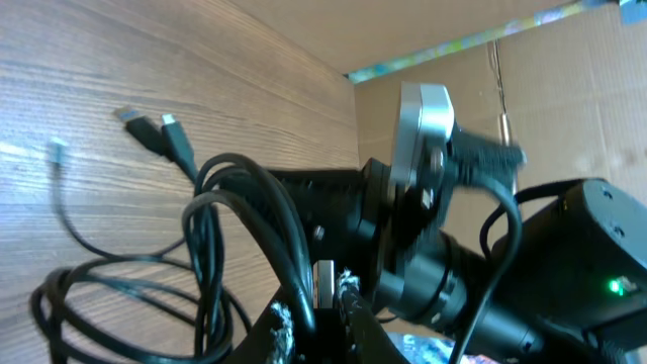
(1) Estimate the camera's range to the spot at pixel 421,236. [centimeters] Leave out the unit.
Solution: 16.4
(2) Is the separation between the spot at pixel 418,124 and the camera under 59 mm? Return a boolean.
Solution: False
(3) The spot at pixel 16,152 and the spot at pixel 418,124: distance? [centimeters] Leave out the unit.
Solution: 47.7
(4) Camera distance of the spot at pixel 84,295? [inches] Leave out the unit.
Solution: 16.8
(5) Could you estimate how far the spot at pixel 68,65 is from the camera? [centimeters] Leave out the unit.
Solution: 44.3
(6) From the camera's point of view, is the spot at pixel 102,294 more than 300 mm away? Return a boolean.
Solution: True
